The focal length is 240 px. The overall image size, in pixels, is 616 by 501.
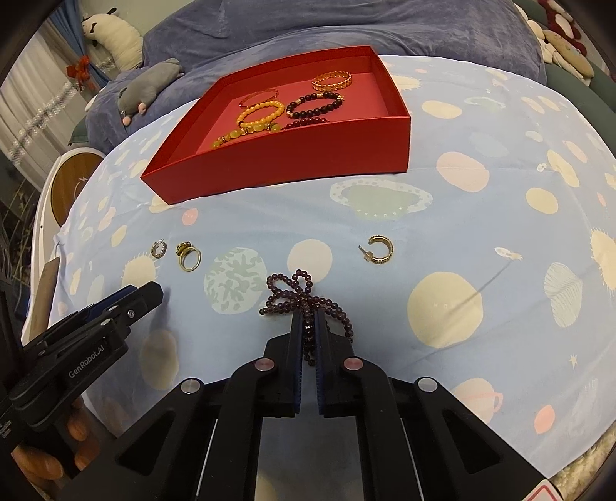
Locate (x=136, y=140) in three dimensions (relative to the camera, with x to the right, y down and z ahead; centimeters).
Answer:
(-42.6, -29.3, 41.9)

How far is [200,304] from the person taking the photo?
0.517 feet

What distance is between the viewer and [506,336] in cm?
9.6

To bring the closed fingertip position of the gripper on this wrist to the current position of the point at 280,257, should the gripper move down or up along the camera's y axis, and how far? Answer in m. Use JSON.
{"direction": "up", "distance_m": 0.038}

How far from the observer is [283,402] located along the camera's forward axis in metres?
0.06

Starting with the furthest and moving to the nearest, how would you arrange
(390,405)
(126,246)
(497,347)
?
(126,246), (497,347), (390,405)

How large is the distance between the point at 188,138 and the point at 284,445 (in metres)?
0.32

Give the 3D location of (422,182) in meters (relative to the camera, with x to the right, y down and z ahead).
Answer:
(0.085, -0.057, 0.157)

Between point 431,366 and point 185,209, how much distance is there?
9.38 inches

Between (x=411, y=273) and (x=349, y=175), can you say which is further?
(x=349, y=175)

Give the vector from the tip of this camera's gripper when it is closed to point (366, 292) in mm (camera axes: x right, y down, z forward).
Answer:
(32, -18, 4)

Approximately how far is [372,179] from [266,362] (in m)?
0.15

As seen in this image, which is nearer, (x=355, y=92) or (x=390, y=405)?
(x=390, y=405)

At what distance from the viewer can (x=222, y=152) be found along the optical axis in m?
0.16

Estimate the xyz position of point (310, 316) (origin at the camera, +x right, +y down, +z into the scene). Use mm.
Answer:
(0, 30, 125)

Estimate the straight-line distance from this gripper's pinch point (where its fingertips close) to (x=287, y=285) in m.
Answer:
0.03

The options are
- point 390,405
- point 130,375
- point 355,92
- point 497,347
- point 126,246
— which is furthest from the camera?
point 355,92

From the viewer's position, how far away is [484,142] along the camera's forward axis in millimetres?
163

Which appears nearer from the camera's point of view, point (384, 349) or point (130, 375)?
point (384, 349)

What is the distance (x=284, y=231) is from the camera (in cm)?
16.7

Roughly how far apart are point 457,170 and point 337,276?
0.13 m

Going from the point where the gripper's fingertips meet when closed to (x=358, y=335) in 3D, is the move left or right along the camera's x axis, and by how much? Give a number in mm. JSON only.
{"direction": "right", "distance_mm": 26}

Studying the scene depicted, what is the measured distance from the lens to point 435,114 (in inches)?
7.63

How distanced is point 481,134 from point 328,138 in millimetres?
167

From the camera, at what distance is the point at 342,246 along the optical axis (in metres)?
0.15

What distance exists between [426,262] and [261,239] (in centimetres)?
11.2

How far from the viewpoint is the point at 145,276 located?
187 millimetres
